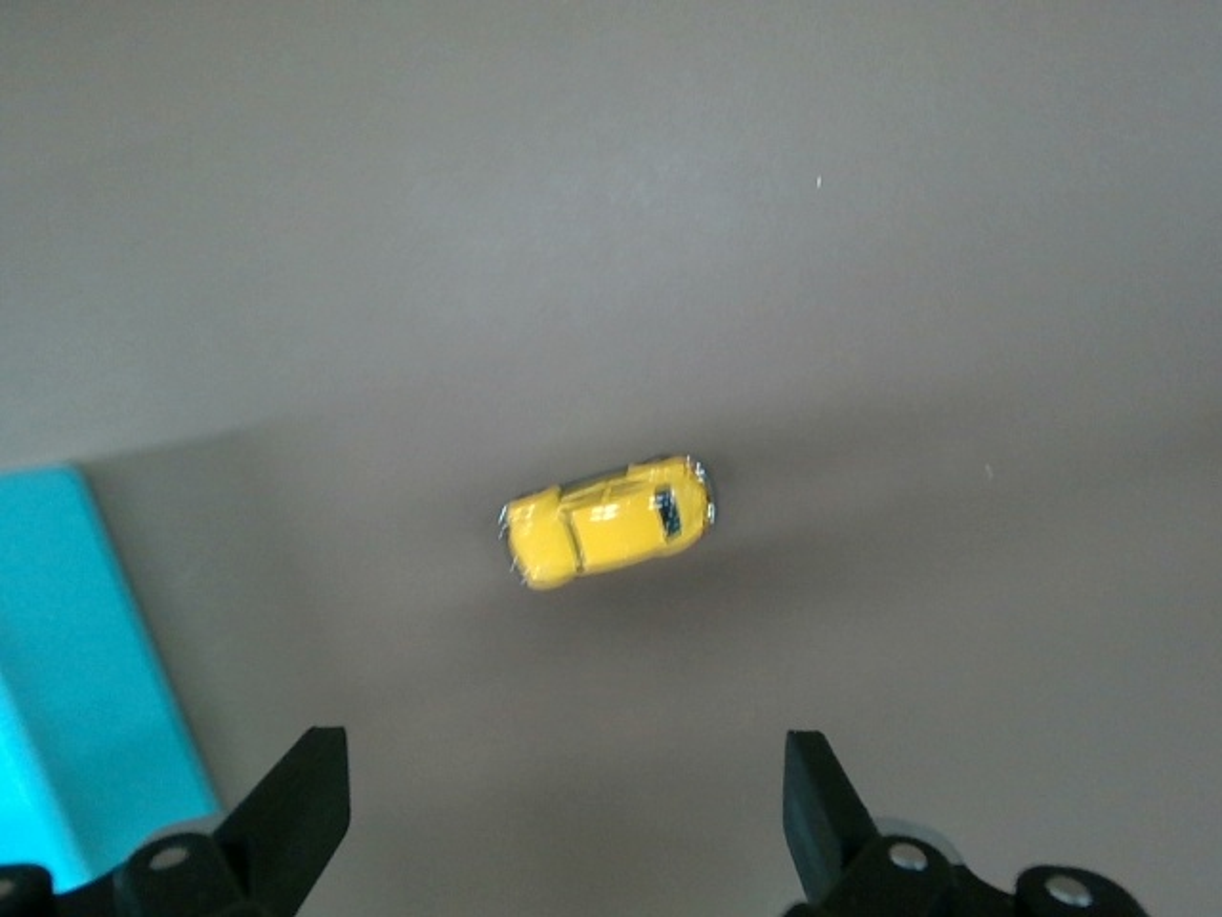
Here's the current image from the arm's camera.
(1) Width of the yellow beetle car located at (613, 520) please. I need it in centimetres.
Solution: 4.9 centimetres
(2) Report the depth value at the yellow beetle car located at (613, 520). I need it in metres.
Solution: 0.366 metres
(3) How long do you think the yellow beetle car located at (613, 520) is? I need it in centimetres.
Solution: 10.9 centimetres
